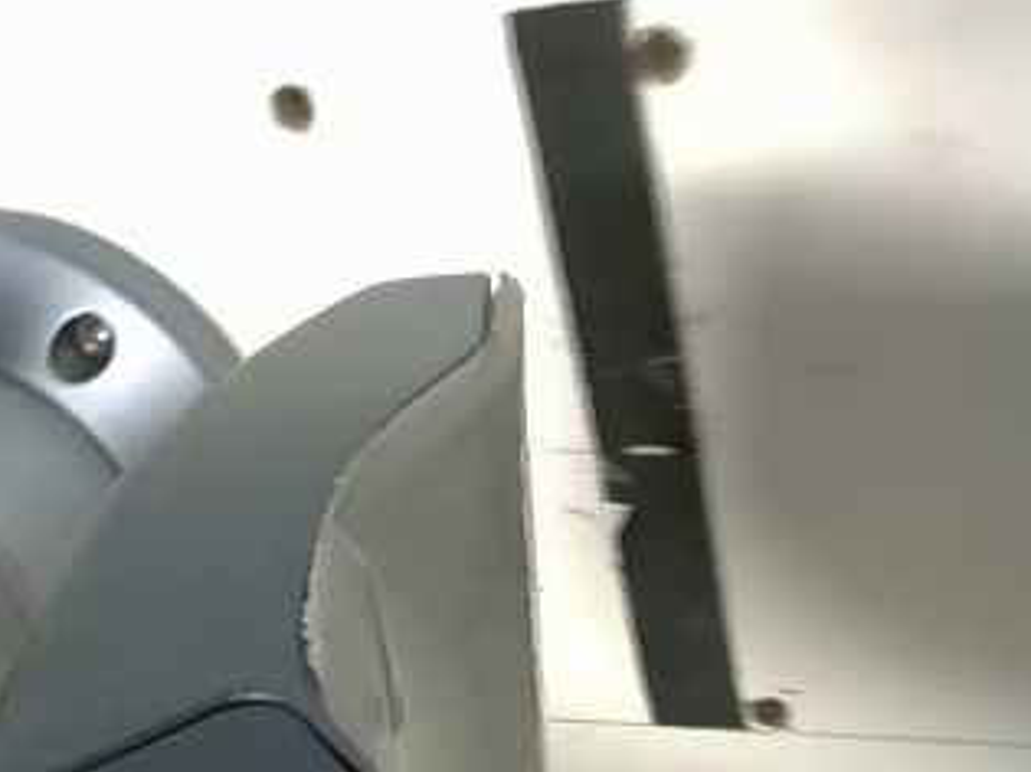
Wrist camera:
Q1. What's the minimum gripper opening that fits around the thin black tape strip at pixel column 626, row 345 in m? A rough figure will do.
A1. 0.02 m

